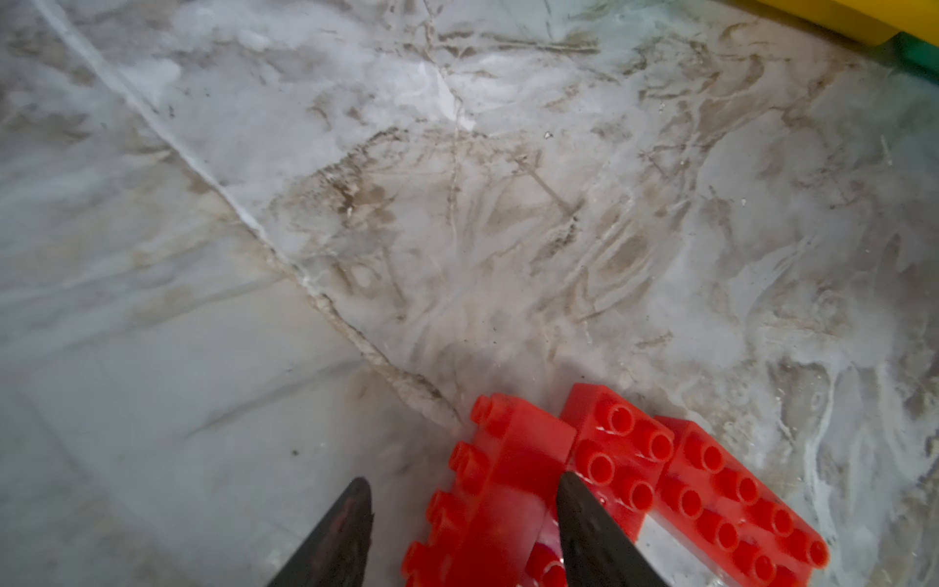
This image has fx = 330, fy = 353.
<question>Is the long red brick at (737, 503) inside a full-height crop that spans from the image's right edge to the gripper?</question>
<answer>yes</answer>
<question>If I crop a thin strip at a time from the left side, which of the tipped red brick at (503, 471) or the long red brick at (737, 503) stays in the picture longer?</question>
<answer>the long red brick</answer>
